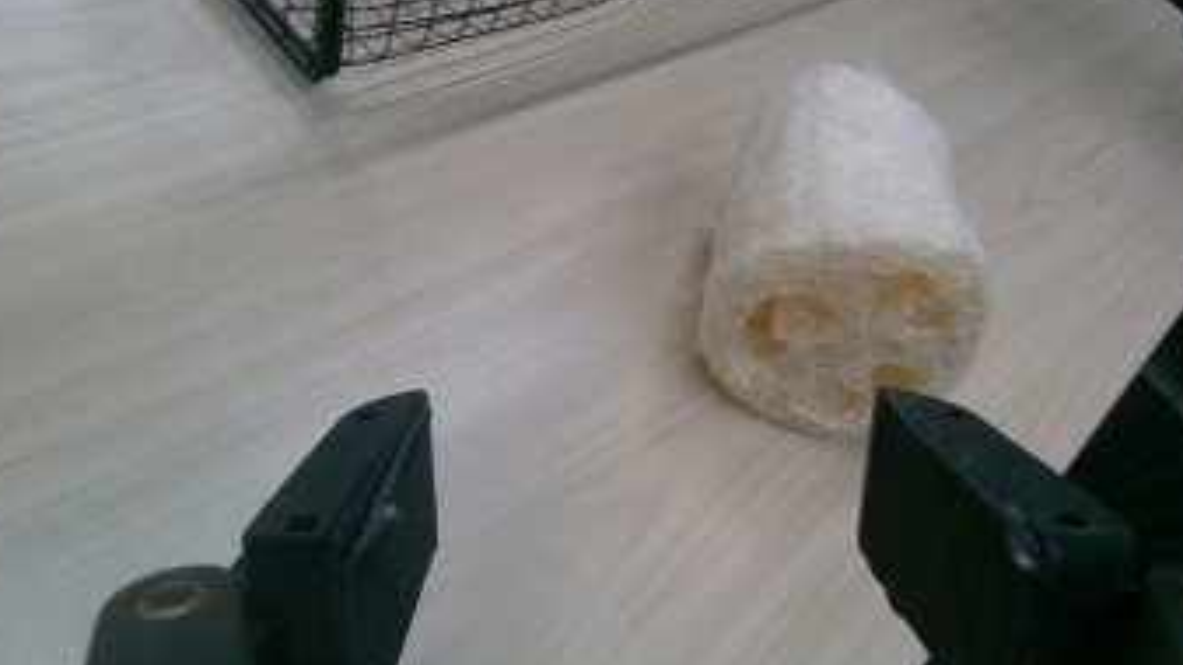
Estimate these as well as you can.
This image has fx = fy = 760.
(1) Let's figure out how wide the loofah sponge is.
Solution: About 6.1 cm
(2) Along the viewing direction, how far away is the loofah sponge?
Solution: About 16.1 cm
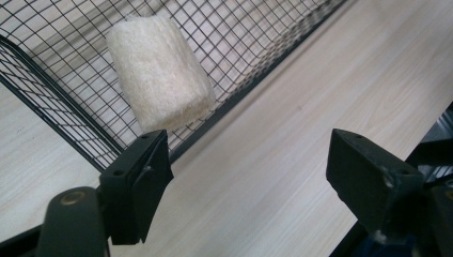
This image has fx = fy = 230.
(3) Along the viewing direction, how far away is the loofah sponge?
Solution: About 15.7 cm
